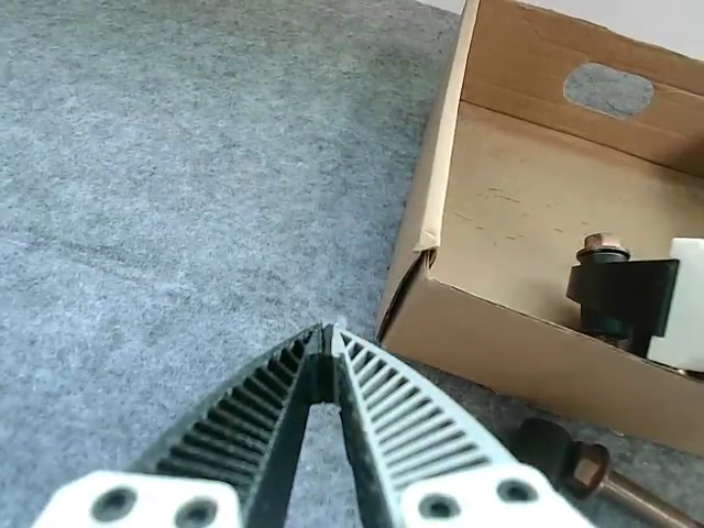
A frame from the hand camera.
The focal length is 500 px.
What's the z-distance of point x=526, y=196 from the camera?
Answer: 25.4 centimeters
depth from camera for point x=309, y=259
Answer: 20.4 centimeters
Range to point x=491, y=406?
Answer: 18.8 centimeters
